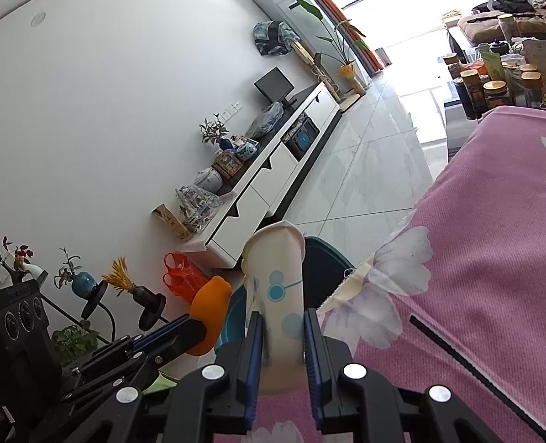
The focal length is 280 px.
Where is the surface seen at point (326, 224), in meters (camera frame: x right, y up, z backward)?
(0.294, -0.012, -1.543)

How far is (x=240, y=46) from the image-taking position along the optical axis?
2288 millimetres

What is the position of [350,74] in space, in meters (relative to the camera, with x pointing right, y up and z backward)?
(0.785, 1.561, -2.581)

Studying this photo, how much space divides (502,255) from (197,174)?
1.920 meters

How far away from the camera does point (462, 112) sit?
82.3cm

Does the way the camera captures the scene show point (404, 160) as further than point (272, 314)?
Yes

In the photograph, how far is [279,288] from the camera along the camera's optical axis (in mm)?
115

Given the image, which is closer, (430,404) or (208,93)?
(430,404)

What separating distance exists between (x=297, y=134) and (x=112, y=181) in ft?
4.452

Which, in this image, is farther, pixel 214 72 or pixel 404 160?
pixel 214 72

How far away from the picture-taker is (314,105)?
228.7cm

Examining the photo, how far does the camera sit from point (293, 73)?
8.741 feet

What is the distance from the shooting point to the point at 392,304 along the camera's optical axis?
155 mm

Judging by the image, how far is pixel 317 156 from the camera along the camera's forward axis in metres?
2.247

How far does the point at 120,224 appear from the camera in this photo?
1.527m

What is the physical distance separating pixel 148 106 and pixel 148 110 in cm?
3.2

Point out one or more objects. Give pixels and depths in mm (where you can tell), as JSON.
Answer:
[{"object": "pink cloth", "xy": [530, 255]}, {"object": "bin", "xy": [324, 273], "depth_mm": 381}, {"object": "squashed white paper cup", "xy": [276, 282], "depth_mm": 116}, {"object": "thin black stick", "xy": [484, 381], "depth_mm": 88}, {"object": "orange peel", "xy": [210, 314], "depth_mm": 201}]

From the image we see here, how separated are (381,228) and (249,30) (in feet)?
7.917
